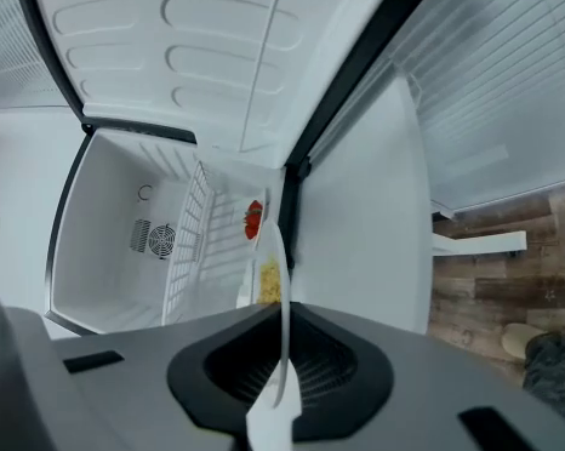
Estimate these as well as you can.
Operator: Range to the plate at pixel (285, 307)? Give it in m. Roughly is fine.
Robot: The distance from the camera to the plate at pixel (285, 307) is 0.10 m.
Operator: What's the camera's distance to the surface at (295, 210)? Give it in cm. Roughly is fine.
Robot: From the lens, the surface at (295, 210) is about 38 cm away.
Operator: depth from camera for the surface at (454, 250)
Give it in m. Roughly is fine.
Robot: The surface at (454, 250) appears at a camera distance of 0.54 m.
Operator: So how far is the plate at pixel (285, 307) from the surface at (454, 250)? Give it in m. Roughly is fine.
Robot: The segment joining the plate at pixel (285, 307) and the surface at (454, 250) has a length of 0.78 m.
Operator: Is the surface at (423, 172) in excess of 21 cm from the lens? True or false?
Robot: False.
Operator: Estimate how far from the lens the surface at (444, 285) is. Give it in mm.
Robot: Seen from the camera, the surface at (444, 285) lies at a depth of 641 mm.
